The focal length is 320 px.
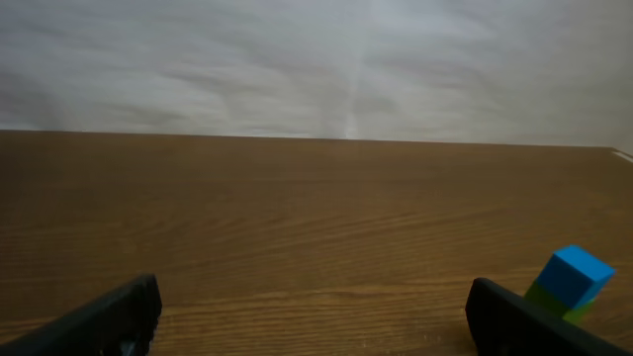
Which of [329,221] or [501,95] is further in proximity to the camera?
[501,95]

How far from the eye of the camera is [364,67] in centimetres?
61.4

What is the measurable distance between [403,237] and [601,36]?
0.694 metres

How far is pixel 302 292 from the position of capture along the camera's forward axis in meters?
0.320

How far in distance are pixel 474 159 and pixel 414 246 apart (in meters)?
0.374

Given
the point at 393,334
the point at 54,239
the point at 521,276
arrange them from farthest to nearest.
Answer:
the point at 521,276 > the point at 54,239 > the point at 393,334

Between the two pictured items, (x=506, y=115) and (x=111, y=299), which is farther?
(x=506, y=115)

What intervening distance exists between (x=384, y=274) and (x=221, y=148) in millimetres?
361

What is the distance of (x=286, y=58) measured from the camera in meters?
0.577

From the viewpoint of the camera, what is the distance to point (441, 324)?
30.5 centimetres

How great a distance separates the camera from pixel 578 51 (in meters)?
0.697

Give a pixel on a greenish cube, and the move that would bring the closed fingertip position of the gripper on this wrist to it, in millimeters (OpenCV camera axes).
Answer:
(546, 298), offset (184, 58, 151)

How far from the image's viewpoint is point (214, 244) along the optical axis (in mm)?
362

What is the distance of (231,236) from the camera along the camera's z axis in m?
0.377

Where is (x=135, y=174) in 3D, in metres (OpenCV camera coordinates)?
(-0.255, -0.006, 0.465)

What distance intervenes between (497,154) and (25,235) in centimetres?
83.4

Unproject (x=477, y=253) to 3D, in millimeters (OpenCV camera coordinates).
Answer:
(213, 96, 408)

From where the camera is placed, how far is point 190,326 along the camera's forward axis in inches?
10.73
